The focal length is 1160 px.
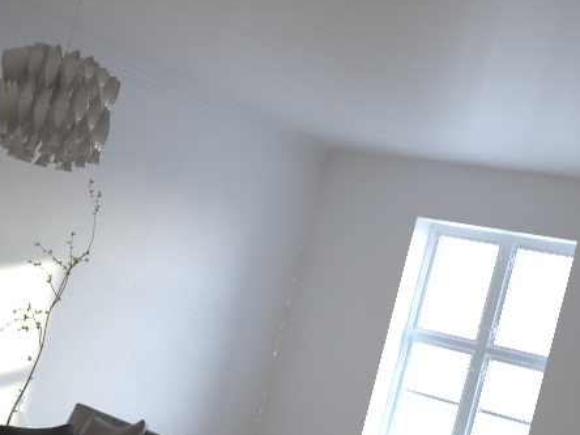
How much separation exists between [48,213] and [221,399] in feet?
6.83

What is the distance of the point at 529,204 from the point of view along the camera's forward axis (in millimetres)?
7490

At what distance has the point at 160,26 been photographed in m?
6.10

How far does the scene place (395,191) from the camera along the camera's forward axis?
8.17 meters

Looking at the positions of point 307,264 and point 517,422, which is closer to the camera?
point 517,422

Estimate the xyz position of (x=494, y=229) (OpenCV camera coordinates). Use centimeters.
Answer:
(133, 8, 763)

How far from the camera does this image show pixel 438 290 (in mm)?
8052

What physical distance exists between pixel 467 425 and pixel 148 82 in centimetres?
303

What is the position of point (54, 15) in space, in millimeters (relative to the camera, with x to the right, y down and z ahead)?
(-1294, -1103, 6448)

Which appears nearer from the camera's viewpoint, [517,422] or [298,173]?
[517,422]

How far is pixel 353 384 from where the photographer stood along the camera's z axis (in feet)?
26.2

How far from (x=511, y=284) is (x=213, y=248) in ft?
6.58

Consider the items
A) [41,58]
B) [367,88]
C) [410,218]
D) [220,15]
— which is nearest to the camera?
[41,58]

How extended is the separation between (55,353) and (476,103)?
2.90 metres

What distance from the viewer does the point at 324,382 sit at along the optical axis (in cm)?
816

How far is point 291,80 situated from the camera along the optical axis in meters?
6.57

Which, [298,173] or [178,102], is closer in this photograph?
[178,102]

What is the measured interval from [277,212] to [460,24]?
12.2 ft

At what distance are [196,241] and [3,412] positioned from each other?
5.84ft

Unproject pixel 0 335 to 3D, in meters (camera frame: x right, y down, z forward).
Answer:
(-1.67, 0.68, 6.63)

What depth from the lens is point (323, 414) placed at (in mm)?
8097

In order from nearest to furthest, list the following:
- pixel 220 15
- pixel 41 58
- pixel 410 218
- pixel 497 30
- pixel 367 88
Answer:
pixel 41 58 → pixel 497 30 → pixel 220 15 → pixel 367 88 → pixel 410 218

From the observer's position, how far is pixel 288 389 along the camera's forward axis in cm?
834
